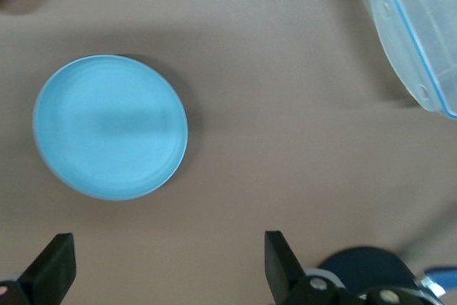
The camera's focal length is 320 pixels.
**Tell me how to nudge the arm so it's aiming right at the blue plate seen at column 110, row 126. Report lengths in mm.**
Move the gripper 98 millimeters left and 16 millimeters up.

**How far does the hand need to go straight ahead to be even with the blue plate seen at column 110, row 126 (mm)?**
The blue plate seen at column 110, row 126: 280 millimeters.

